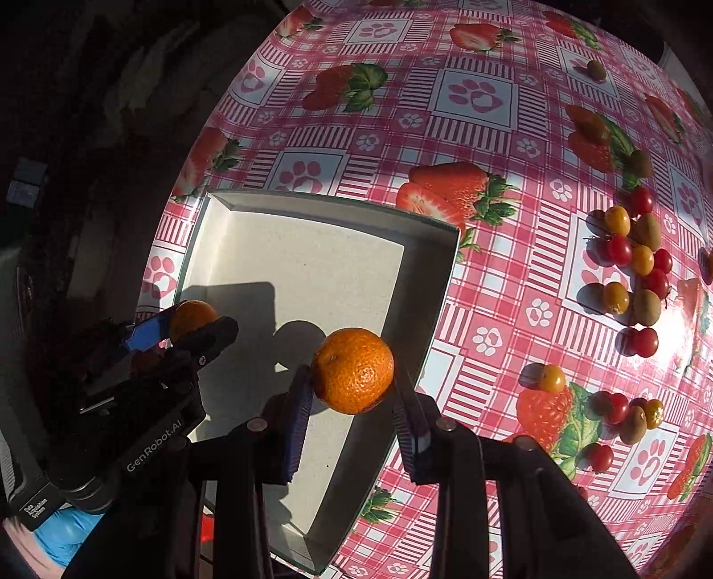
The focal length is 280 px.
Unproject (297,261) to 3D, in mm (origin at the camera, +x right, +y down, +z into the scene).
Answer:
(-40, -33, 209)

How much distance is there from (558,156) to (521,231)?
0.082 m

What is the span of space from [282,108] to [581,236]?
30.5 cm

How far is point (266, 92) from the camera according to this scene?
23.7cm

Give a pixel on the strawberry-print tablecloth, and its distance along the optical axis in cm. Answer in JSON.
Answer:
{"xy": [481, 134], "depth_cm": 16.8}

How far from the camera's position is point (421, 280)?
177 millimetres

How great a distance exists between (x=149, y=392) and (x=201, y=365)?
38 millimetres

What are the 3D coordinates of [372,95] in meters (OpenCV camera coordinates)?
(0.021, -0.195, 0.202)

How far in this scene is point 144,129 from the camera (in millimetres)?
732

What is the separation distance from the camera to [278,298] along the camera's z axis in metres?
0.212

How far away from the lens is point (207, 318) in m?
0.154

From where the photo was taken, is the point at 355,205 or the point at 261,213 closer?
the point at 355,205

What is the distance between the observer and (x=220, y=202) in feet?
0.742

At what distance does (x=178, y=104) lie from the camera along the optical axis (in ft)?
2.296

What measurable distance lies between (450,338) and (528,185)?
0.127m

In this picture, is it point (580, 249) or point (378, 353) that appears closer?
point (378, 353)

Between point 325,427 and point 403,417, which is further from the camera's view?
point 325,427

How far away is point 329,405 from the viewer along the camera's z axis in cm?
10.9
